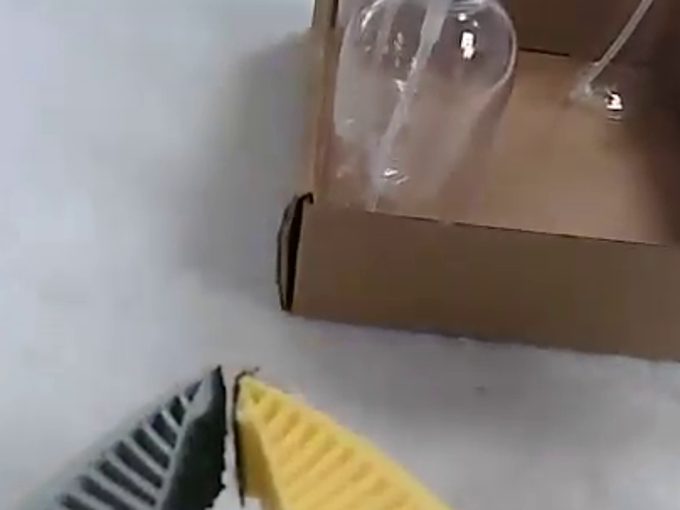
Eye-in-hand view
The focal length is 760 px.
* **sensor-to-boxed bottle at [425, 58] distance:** 18.2 cm.
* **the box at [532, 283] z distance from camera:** 23.1 cm.
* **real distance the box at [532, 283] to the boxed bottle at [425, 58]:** 8.3 cm.
